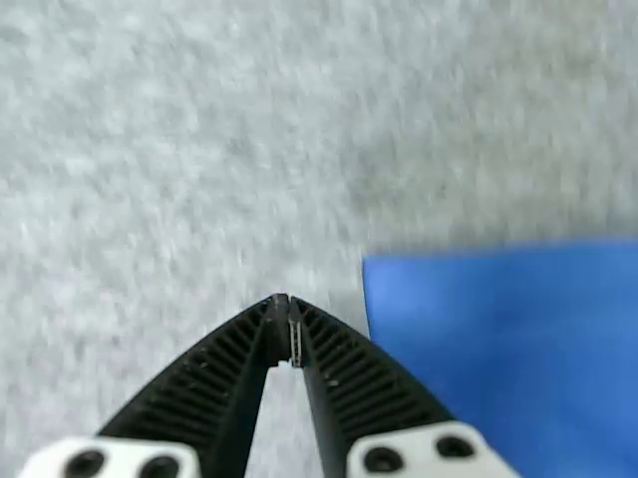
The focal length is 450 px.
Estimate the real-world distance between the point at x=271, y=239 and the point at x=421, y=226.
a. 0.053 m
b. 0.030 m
a
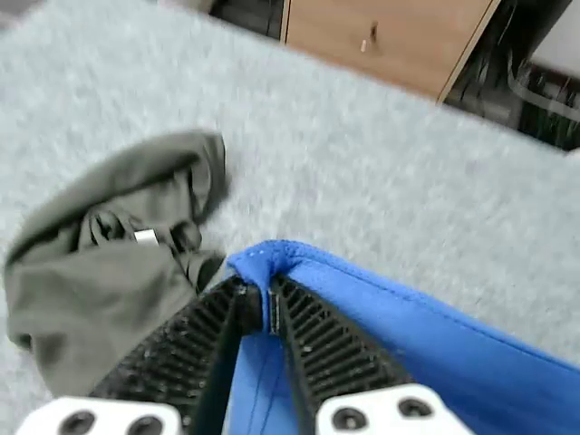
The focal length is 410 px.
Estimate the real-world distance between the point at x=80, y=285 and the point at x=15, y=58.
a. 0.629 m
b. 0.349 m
b
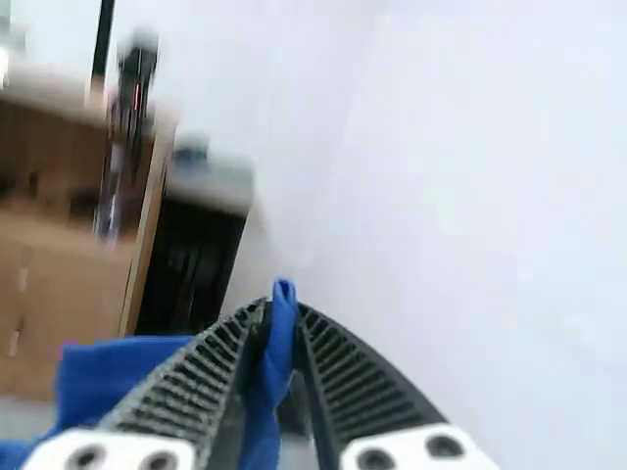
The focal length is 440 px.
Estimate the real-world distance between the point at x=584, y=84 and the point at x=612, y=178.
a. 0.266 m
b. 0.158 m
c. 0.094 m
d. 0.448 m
b
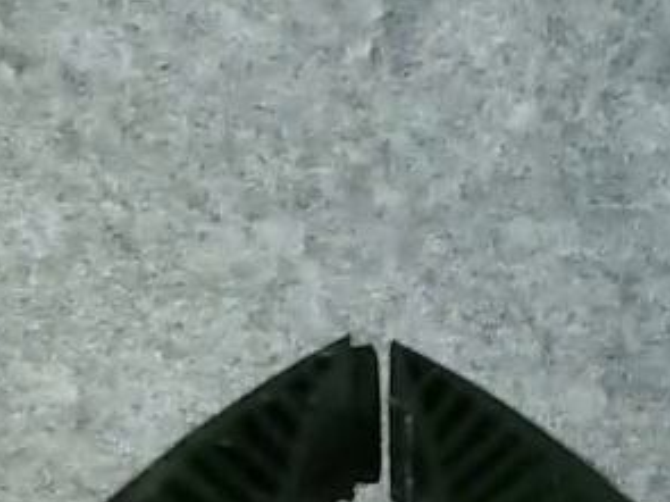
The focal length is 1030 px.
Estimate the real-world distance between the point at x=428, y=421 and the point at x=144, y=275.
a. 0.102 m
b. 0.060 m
a
